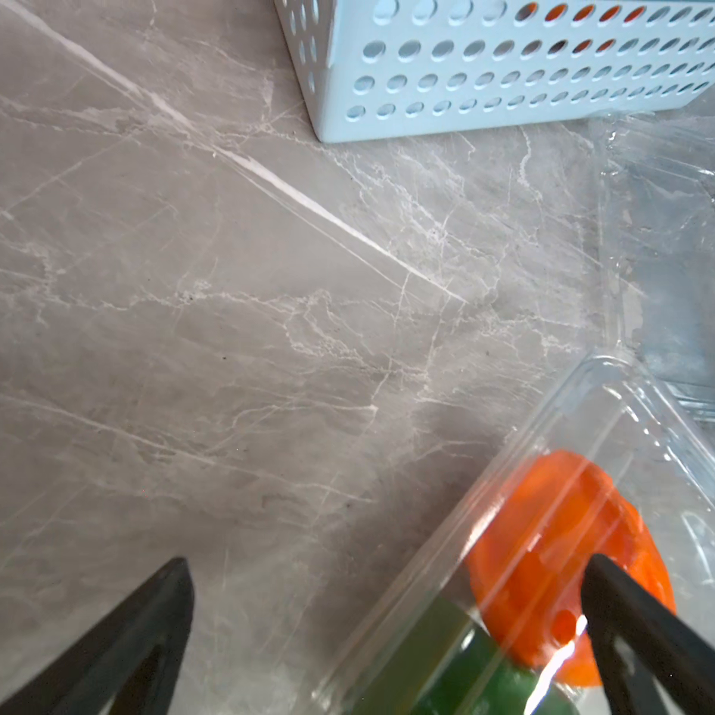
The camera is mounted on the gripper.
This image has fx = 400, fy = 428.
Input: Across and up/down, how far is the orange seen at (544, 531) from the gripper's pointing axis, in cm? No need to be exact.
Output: right 5 / down 3
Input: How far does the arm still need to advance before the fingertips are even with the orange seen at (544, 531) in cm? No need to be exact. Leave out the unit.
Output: 4
